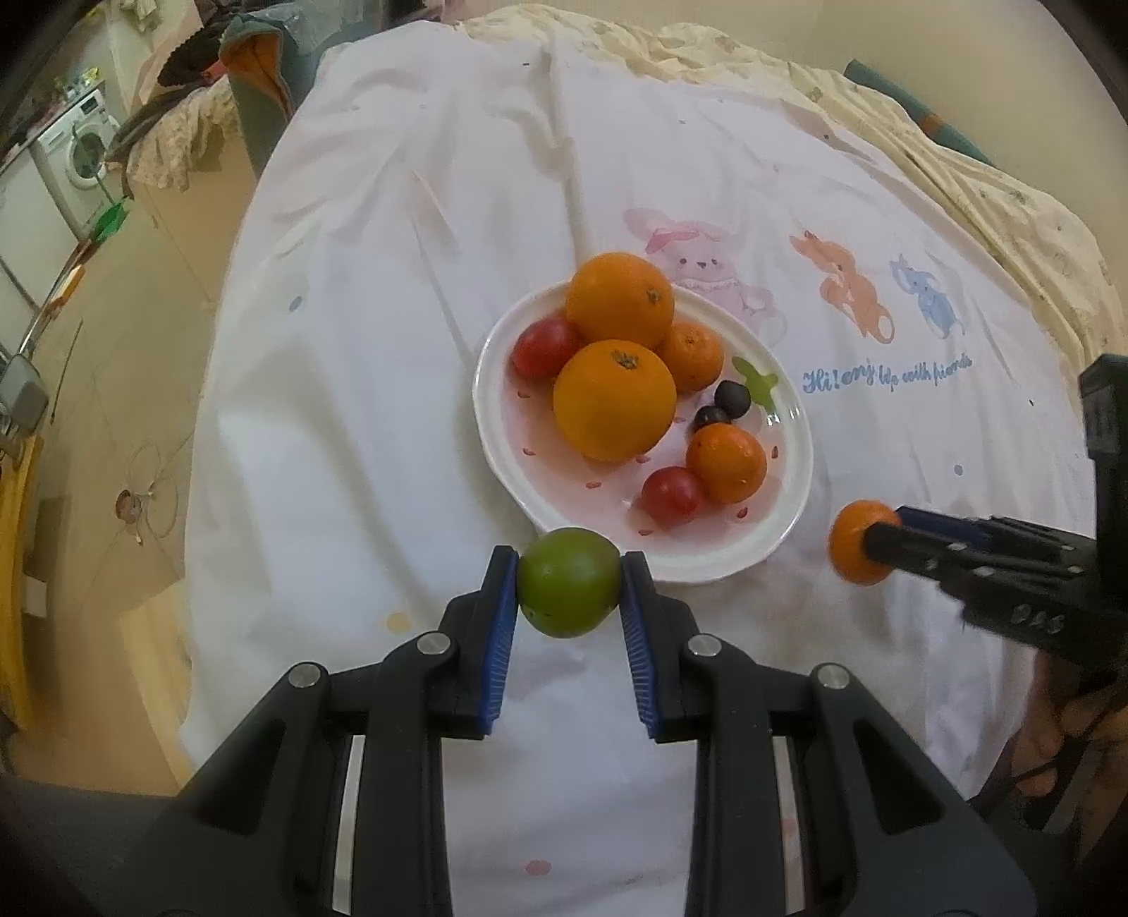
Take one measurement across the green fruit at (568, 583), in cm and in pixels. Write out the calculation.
Physical span: about 3.1 cm
Endpoints: (568, 528), (568, 637)
Apparent span = 637 - 528 = 109 px
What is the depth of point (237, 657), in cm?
13.7
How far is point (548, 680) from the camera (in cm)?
17.1
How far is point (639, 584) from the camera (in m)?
0.102
